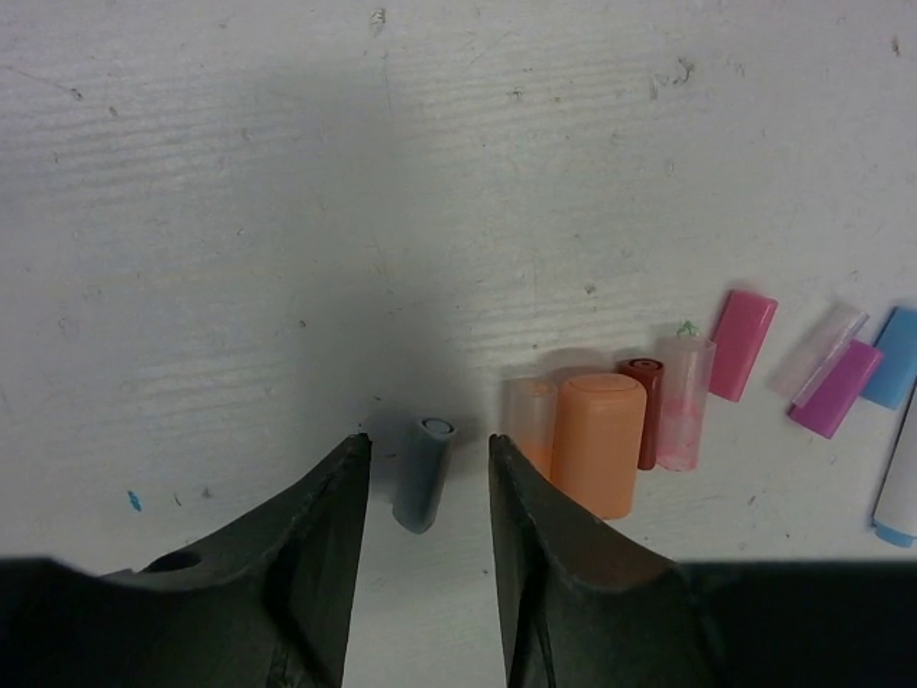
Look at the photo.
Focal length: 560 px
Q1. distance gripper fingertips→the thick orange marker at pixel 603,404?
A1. around 4.4cm

